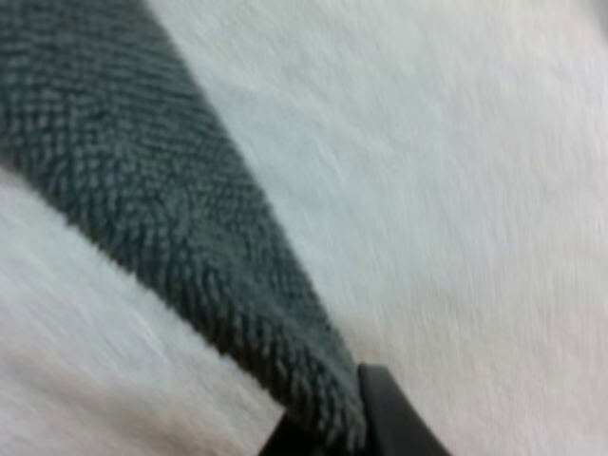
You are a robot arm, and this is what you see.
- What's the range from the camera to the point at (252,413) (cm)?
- The camera is 25.0 cm from the point at (252,413).
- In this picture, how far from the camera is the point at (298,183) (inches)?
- 10.9 in or so.
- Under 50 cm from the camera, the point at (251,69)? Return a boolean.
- True
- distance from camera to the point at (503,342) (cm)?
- 29.5 cm or so.
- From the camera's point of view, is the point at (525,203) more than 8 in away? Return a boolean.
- True
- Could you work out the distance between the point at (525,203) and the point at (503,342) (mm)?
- The distance is about 77 mm.
